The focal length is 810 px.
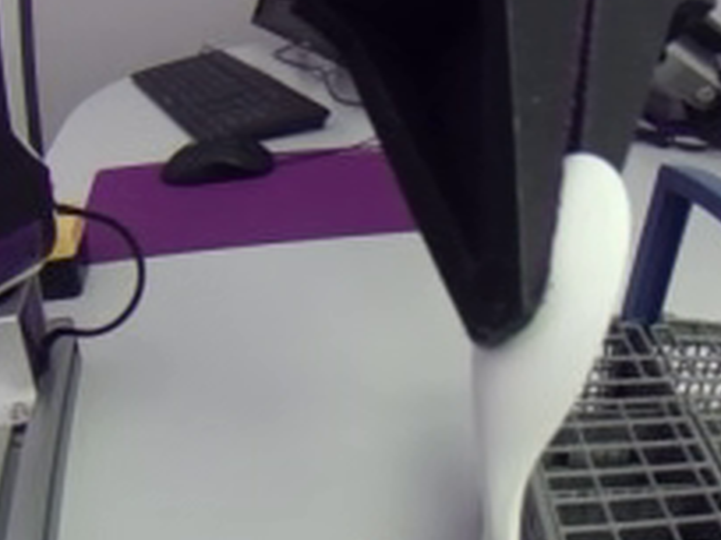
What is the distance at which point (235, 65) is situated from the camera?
4.165ft

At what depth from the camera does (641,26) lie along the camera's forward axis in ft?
0.398

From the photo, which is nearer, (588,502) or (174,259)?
(588,502)

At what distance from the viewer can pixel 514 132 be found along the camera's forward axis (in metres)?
0.100

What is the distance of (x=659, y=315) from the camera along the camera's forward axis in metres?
0.371

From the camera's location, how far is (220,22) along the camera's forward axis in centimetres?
272.9

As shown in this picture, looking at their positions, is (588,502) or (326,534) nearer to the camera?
(588,502)

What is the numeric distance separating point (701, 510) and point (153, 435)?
0.344 metres

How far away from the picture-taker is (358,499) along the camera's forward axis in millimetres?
441

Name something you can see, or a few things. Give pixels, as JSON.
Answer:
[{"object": "spoon", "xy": [496, 538]}]

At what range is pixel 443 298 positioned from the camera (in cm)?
64.8

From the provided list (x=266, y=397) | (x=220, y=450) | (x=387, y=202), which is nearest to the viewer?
(x=220, y=450)

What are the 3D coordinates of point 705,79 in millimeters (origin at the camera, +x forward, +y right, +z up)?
(170, 77, 46)

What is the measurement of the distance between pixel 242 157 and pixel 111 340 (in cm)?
33.7

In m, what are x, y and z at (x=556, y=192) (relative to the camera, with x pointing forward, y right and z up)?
(0.101, 0.025, 0.010)

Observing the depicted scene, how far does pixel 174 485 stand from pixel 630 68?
40.2cm

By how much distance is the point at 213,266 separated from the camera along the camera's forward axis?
0.704 meters

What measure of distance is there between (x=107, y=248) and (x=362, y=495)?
1.338 feet
